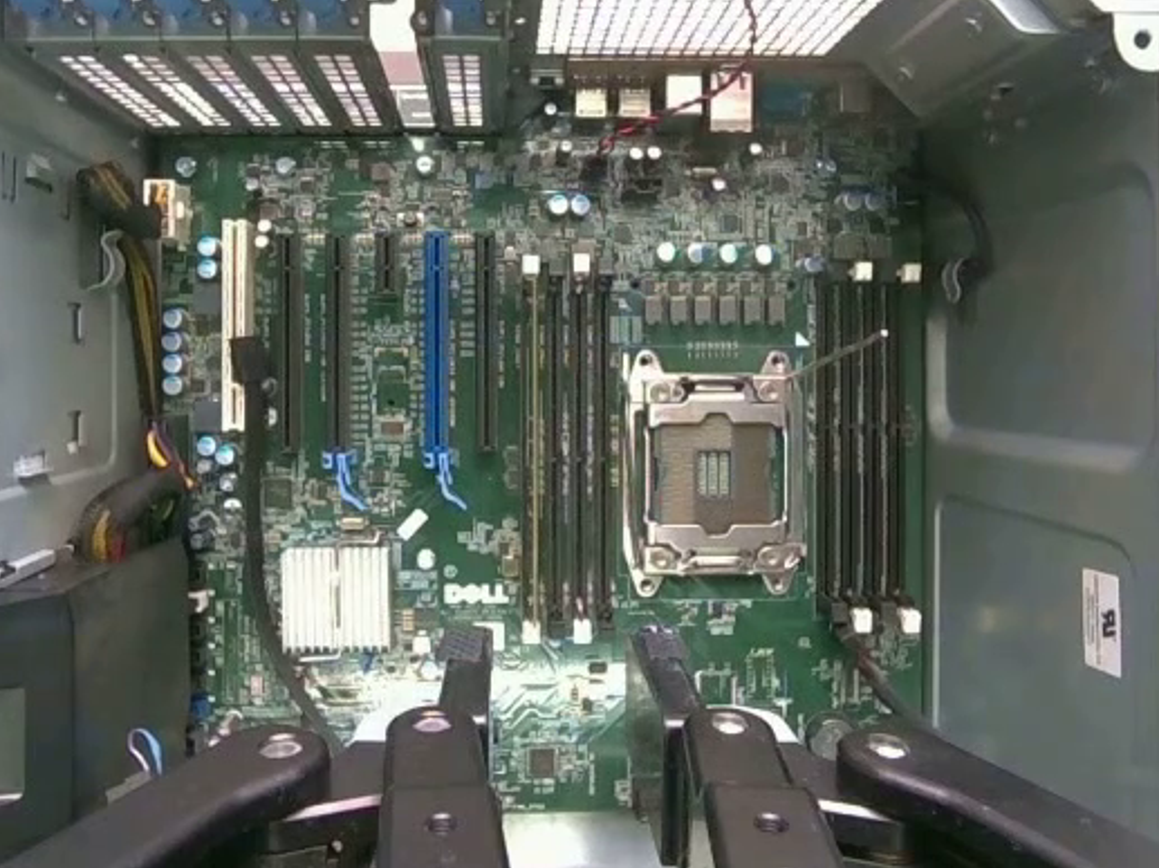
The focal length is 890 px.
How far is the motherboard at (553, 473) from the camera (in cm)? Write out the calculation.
Physical span ≈ 28.9 cm
Edge pixels: (526, 122), (579, 808)
Span in the image = √((579 - 526)² + (808 - 122)²) = 688 px
Distance = focal length × physical span / span in the image = 890 × 28.9 / 688 = 37.4 cm
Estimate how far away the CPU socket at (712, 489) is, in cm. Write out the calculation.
Physical span ≈ 8.3 cm
Edge pixels: (710, 376), (714, 576)
Span in the image = √((714 - 710)² + (576 - 376)²) = 200 px
Distance = focal length × physical span / span in the image = 890 × 8.3 / 200 = 36.9 cm
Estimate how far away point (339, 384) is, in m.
0.364
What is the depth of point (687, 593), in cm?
37.2
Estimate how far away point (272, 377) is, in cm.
36.7
